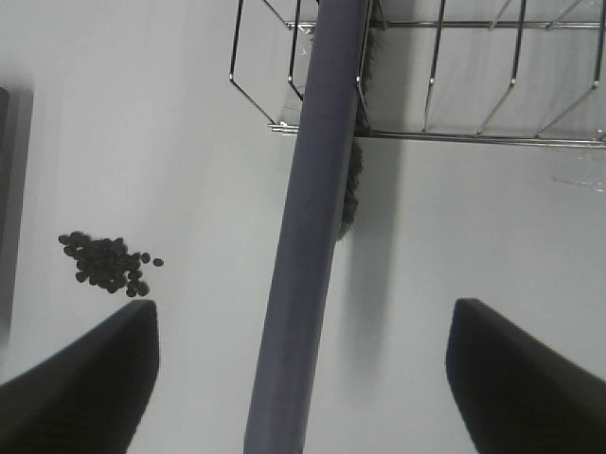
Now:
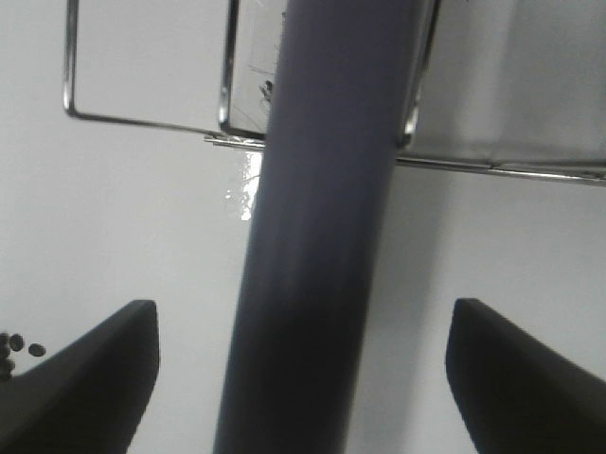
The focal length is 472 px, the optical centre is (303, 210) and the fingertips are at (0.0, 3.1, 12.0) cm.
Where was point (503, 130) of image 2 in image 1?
[430, 116]
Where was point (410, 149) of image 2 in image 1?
[377, 129]
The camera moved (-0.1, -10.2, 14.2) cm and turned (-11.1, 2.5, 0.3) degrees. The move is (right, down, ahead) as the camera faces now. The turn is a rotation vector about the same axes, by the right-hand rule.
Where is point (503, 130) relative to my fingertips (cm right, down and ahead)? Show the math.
Match in image 1: (430, 116)
Lens distortion: small
With the camera's turn undone = (430, 116) rotated by (11.1, -2.5, -0.3) degrees = (414, 17)
Disparity in y = 17 - 130 = -113 px
Pixels from centre = 17 - 210 = -193 px
Depth = (focal length * move down - pixels from centre * move ahead) / disparity = (472 * (-10.2) - (-193) * 14.2) / (-113) = (-4814.4 - (-2740.6)) / (-113) = -2073.8 / (-113) = 18.4 cm
Right of the camera = (x - centre x) * depth / focal length = (503 - 303) * 18.4 / 472 = 7.8 cm
Down from the camera = (y - centre y) * depth / focal length = (130 - 210) * 18.4 / 472 = -3.1 cm
From the fingertips = (right, down, depth) - fingertips = (7.8, -3.1, 18.4) - (0.0, 3.1, 12.0) = (7.8, -6.2, 6.4) cm
If I closed now, would that point be between the fingertips? no
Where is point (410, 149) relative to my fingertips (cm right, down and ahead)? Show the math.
Match in image 1: (377, 129)
Lens distortion: small
With the camera's turn undone = (377, 129) rotated by (11.1, -2.5, -0.3) degrees = (359, 31)
Disparity in y = 31 - 149 = -118 px
Pixels from centre = 31 - 210 = -179 px
Depth = (focal length * move down - pixels from centre * move ahead) / disparity = (472 * (-10.2) - (-179) * 14.2) / (-118) = (-4814.4 - (-2541.8)) / (-118) = -2272.6 / (-118) = 19.3 cm
Right of the camera = (x - centre x) * depth / focal length = (410 - 303) * 19.3 / 472 = 4.4 cm
Down from the camera = (y - centre y) * depth / focal length = (149 - 210) * 19.3 / 472 = -2.5 cm
From the fingertips = (right, down, depth) - fingertips = (4.4, -2.5, 19.3) - (0.0, 3.1, 12.0) = (4.4, -5.6, 7.3) cm
If I closed now, would that point be between the fingertips? no
